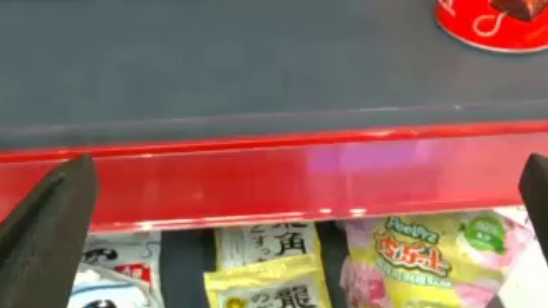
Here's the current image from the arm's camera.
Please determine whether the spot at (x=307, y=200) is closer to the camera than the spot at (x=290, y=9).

yes

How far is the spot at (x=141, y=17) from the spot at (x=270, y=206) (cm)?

approx. 11.8 cm

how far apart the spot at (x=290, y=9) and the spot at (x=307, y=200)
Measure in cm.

approx. 10.2 cm

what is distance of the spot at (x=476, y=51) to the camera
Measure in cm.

approx. 24.6 cm

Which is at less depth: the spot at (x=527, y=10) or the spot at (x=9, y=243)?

the spot at (x=9, y=243)

